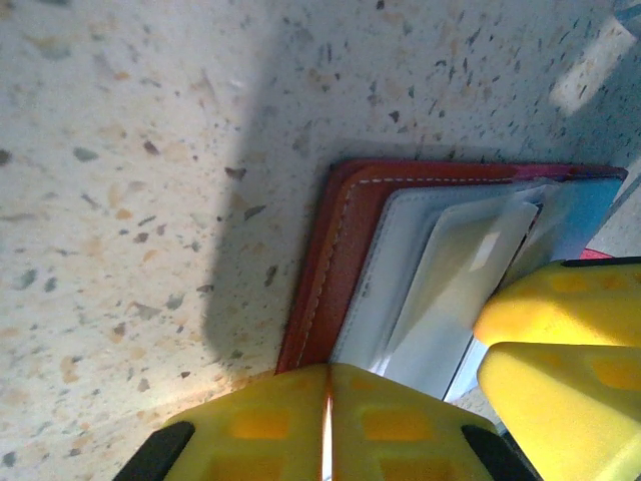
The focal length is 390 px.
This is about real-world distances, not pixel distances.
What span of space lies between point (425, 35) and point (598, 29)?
6.5 centimetres

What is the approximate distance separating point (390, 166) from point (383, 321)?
4.0 centimetres

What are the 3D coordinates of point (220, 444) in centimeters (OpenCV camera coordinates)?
(-1.5, 3.0, 5.7)

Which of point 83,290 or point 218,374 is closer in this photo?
point 83,290

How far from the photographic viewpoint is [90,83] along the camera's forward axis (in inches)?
1.56

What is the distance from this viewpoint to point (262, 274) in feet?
0.225

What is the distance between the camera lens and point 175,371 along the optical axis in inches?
2.66

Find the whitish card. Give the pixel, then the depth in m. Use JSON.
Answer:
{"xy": [451, 291], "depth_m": 0.107}

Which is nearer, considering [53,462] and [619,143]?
[53,462]

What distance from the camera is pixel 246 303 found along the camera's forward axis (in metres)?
0.070

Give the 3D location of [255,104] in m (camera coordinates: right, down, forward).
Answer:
(-0.009, -0.018, 0.052)

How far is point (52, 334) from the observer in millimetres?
50

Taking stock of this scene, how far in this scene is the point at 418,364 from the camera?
11.8 cm

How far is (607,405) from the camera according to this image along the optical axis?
83 millimetres

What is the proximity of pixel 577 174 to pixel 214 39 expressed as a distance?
129 mm

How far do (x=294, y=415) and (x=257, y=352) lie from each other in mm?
17

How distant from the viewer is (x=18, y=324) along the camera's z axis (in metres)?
0.047

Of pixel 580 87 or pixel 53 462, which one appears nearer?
pixel 53 462
